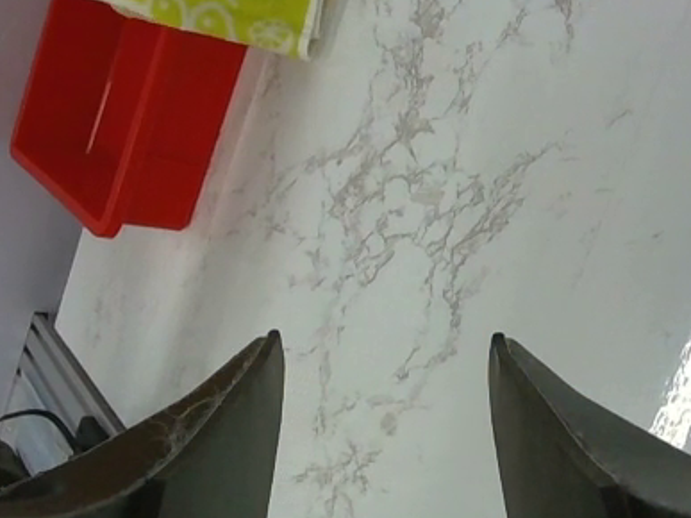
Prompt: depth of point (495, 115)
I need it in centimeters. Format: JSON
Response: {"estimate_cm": 38.2}

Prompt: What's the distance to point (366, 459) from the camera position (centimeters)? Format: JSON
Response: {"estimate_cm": 41.7}

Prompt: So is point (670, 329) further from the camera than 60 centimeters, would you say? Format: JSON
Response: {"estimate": false}

